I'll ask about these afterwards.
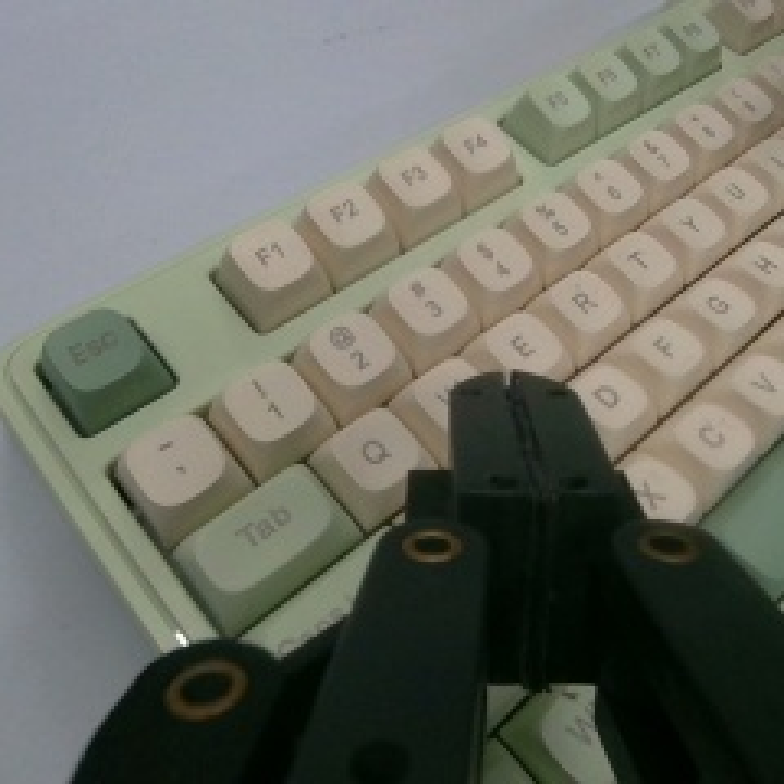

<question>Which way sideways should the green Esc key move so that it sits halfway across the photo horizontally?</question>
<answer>right</answer>
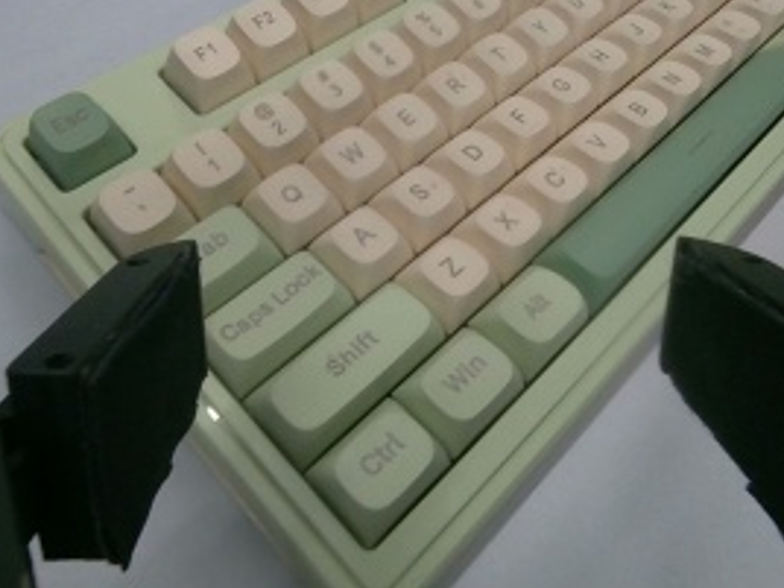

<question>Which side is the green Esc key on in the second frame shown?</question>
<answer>left</answer>
